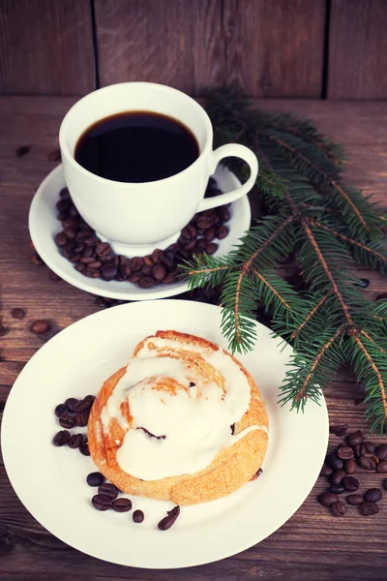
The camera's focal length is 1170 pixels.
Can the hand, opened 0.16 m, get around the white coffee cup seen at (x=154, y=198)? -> yes
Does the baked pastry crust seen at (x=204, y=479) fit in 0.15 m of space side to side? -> yes
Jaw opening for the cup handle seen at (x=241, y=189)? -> 0.029 m
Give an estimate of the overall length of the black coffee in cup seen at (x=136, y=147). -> 0.078 m
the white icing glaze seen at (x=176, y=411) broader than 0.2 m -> no
